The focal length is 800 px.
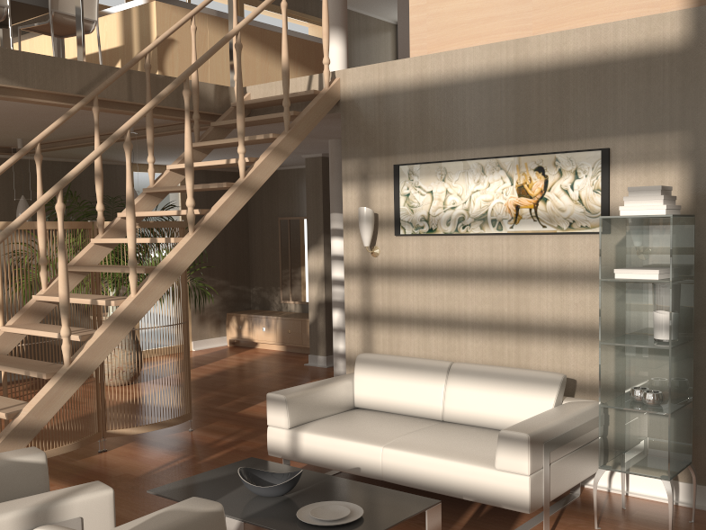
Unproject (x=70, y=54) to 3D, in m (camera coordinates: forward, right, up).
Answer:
(7.95, -2.75, 2.05)

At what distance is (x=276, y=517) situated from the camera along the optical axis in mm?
3482

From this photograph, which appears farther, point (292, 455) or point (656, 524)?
point (292, 455)

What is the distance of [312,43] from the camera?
28.3ft

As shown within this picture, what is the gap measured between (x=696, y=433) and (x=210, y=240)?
118 inches

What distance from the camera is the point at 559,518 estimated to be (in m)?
4.18

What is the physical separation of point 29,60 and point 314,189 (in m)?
4.26

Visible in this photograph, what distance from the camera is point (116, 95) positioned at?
560 centimetres

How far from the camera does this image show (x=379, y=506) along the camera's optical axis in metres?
3.59

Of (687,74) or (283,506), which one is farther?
(687,74)

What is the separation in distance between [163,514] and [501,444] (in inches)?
68.0

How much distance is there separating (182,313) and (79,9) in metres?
2.26

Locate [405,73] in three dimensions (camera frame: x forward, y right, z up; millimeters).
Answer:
(5430, 354, 1296)

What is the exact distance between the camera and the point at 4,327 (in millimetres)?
4808

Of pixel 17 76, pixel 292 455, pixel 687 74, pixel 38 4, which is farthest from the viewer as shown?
pixel 38 4

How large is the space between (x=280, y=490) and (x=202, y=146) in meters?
2.97

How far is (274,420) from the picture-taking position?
4.80 m

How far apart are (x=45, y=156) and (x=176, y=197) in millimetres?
1932

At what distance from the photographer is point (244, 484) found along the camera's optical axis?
12.3ft

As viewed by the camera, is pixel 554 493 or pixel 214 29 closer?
pixel 554 493

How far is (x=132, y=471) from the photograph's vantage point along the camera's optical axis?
5225 millimetres

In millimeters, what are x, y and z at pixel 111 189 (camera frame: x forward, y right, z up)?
(9588, -2866, 893)

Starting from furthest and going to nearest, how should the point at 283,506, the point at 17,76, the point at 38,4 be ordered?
1. the point at 38,4
2. the point at 17,76
3. the point at 283,506
